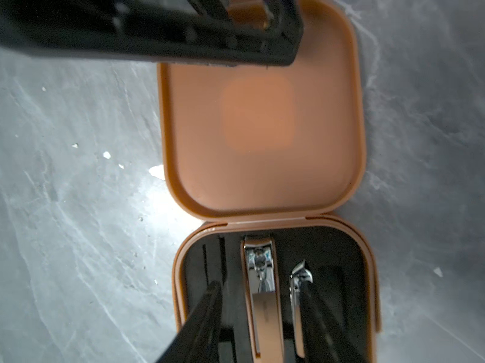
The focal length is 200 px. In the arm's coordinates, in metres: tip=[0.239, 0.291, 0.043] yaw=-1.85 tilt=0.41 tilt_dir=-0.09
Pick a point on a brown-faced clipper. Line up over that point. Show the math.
Brown-faced clipper: at (262, 257)
Going straight down, the gripper lands at: (253, 278)
Gap right in the picture ≈ 0.004 m
Gap up in the picture ≈ 0.011 m
Picture right, in the arm's axes = (cos(yaw), sin(yaw)) = (cos(-1.85), sin(-1.85)) = (-0.276, -0.961)
Picture up, in the arm's axes = (-sin(yaw), cos(yaw)) = (0.961, -0.276)
Move = gap right · picture right + gap up · picture up = 0.004 · (-0.276, -0.961) + 0.011 · (0.961, -0.276) = (0.009, -0.007) m
New position = tip + move = (0.239, 0.291) + (0.009, -0.007) = (0.248, 0.284) m
Length of the move = √(0.009² + (-0.007)²) = 0.011 m
Lined up before the move (within 0.02 m)? 0.011 < 0.02, so yes
